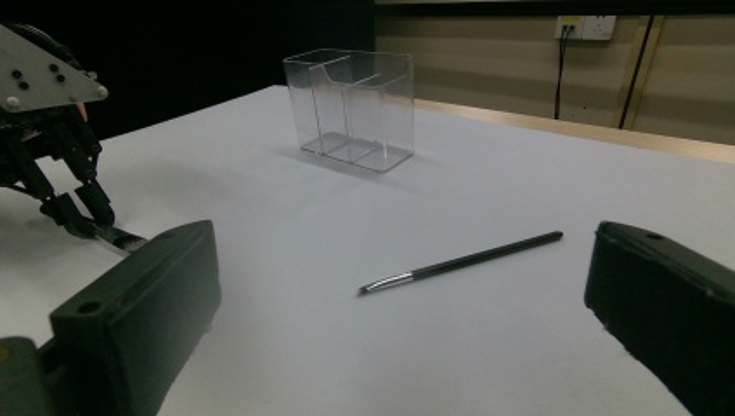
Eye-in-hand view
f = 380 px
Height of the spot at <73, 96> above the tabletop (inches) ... 4.5
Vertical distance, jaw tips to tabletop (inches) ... 4.1
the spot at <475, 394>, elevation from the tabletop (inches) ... 0.0
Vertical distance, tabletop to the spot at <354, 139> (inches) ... 1.3
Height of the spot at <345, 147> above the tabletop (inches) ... 0.8
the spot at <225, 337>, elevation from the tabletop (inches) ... 0.0
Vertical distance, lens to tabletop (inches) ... 6.7
